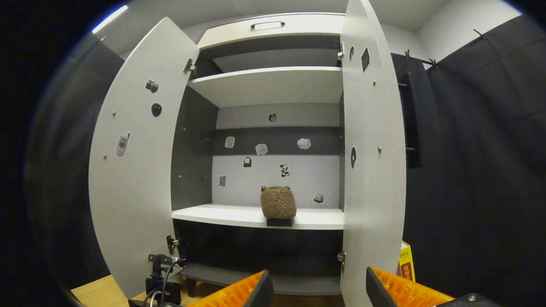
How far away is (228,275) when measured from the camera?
0.438 m

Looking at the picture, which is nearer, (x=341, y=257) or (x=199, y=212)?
(x=341, y=257)

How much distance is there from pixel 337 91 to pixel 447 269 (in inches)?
42.14

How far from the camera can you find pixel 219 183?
792 mm

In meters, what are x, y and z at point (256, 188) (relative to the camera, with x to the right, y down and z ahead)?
(-0.069, 0.153, 0.764)

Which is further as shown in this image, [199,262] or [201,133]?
[201,133]

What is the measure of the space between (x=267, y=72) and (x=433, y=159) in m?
0.865

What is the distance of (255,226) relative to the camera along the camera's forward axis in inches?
16.72

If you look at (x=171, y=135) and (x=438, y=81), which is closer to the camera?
(x=171, y=135)

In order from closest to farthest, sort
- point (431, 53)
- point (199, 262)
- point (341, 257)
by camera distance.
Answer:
point (341, 257) → point (199, 262) → point (431, 53)

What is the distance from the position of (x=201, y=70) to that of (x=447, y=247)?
1.374 meters

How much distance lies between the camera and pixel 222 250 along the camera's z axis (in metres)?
0.634

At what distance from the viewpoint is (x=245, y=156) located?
2.591 ft

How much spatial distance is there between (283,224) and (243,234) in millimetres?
368

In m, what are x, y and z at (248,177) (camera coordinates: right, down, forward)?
(-0.101, 0.104, 0.776)

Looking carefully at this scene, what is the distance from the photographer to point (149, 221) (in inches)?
15.57

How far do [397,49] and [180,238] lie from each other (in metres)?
2.209

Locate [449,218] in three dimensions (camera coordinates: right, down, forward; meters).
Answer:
(0.825, 0.327, 0.599)

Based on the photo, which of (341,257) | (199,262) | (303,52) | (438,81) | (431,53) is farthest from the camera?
(431,53)

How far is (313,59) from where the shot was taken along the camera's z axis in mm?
662

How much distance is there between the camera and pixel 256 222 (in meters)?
0.428

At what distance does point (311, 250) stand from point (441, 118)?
39.36 inches

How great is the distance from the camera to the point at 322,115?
0.756 m
